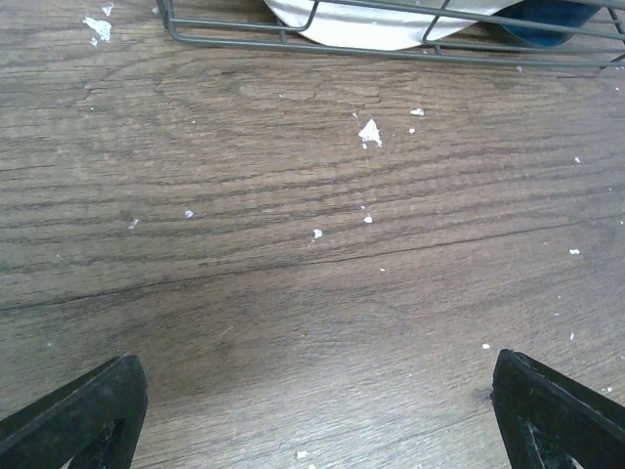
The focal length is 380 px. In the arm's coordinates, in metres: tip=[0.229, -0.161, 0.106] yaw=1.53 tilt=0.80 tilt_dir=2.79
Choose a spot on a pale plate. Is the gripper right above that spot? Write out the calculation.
Pale plate: pixel (339, 24)
Where the gripper would land: (258, 370)
Offset right in the image ≈ 0.039 m
Offset up in the image ≈ 0.206 m
Image right, in the arm's axes = (cos(yaw), sin(yaw)) = (cos(1.53), sin(1.53)) = (0.041, 0.999)
Image up, in the arm's axes = (-sin(yaw), cos(yaw)) = (-0.999, 0.041)
Move = offset right × image right + offset up × image up = 0.039 × (0.041, 0.999) + 0.206 × (-0.999, 0.041) = (-0.204, 0.047) m
New position = tip + move = (0.229, -0.161) + (-0.204, 0.047) = (0.025, -0.114) m
Distance to move = √((-0.204)² + 0.047²) = 0.209 m
Lined up (within 0.02 m)? 0.209 ≥ 0.02, so no
